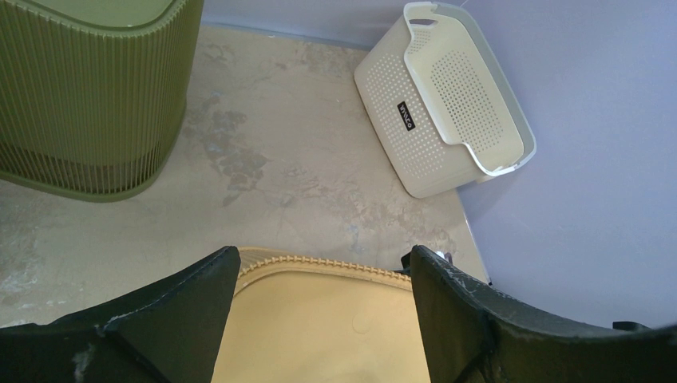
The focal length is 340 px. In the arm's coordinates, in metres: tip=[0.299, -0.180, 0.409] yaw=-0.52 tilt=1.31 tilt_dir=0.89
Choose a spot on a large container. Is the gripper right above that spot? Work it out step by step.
Large container: pixel (97, 53)
Going straight down, the gripper lands at: (177, 315)
Gap right in the image: about -0.121 m
Gap up in the image: about 0.145 m
Image right, in the arm's axes = (cos(yaw), sin(yaw)) = (cos(-0.52), sin(-0.52)) = (0.868, -0.497)
Image up, in the arm's axes = (-sin(yaw), cos(yaw)) = (0.497, 0.868)
Move = gap right * image right + gap up * image up = -0.121 * (0.868, -0.497) + 0.145 * (0.497, 0.868) = (-0.033, 0.186) m
Target = tip + move = (0.299, -0.180) + (-0.033, 0.186) = (0.266, 0.006) m
Distance to move = sqrt((-0.033)^2 + 0.186^2) = 0.189 m
Lined up (within 0.02 m)? 0.189 >= 0.02, so no
